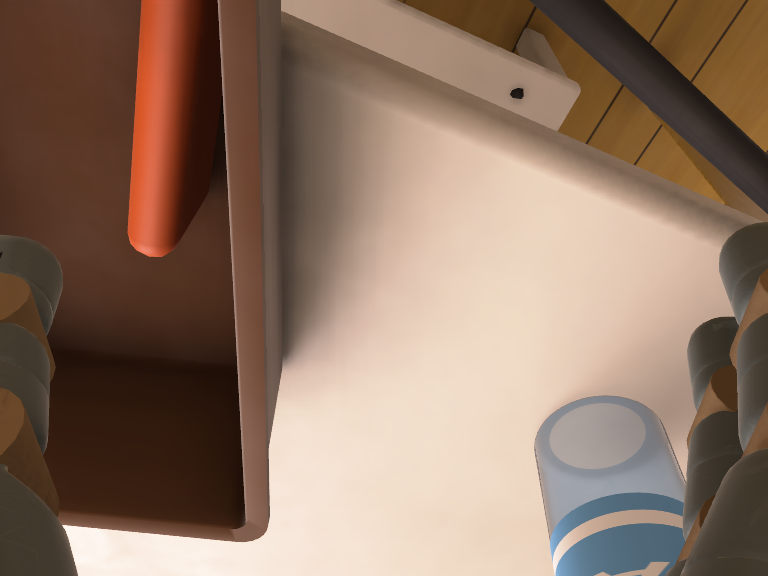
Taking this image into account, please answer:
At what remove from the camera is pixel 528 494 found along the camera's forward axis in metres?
0.38

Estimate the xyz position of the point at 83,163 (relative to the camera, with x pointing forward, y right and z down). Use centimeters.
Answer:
(27.3, -12.2, -5.1)

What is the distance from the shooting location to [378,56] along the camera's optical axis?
0.27m

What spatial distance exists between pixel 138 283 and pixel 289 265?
0.228 ft

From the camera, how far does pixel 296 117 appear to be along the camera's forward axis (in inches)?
10.32

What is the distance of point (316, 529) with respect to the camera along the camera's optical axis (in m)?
0.41

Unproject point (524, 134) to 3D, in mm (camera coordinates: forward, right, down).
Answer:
(267, 56, -61)

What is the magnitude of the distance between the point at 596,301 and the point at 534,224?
5.0 cm

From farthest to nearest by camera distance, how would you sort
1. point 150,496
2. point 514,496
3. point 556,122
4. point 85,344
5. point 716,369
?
point 556,122 → point 514,496 → point 85,344 → point 150,496 → point 716,369

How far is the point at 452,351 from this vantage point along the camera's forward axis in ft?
1.06

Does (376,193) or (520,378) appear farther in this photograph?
(520,378)

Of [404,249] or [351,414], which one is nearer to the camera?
[404,249]

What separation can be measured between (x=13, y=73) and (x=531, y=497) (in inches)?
12.80

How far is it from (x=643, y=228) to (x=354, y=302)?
0.425ft

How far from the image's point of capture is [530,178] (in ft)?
0.89

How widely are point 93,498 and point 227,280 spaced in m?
0.10

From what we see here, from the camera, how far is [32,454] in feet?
0.26

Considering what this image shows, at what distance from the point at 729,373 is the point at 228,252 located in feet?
0.74

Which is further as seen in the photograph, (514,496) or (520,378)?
(514,496)

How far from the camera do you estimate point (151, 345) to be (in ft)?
1.07

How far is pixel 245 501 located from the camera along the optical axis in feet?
0.84

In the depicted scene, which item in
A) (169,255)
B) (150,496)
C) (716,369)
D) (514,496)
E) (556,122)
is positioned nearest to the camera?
(716,369)

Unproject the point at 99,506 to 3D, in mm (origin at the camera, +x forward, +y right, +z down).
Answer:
(267, -113, 87)
